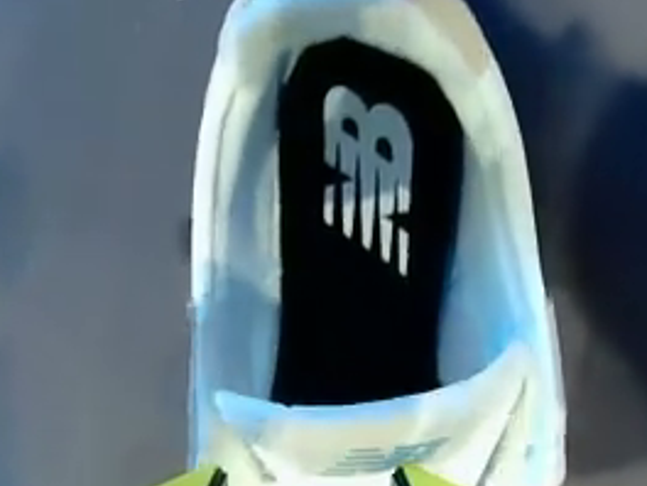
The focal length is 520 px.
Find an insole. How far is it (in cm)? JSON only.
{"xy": [368, 123], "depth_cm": 15.4}
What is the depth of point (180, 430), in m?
0.251
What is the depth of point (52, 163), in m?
0.225
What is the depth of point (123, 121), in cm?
21.5
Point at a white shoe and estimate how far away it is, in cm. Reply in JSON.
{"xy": [373, 332], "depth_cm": 17.4}
